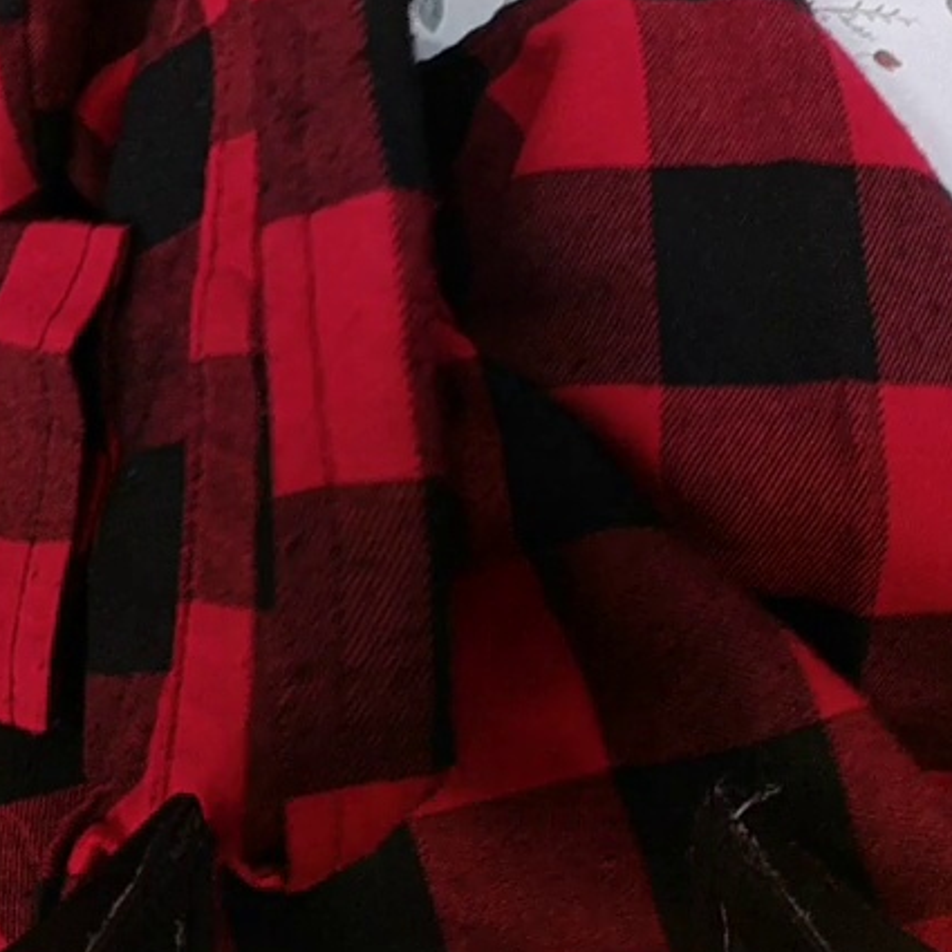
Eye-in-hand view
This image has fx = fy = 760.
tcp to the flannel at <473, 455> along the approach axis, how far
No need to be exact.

About 2 in, forward only.

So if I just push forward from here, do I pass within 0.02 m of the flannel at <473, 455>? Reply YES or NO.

NO

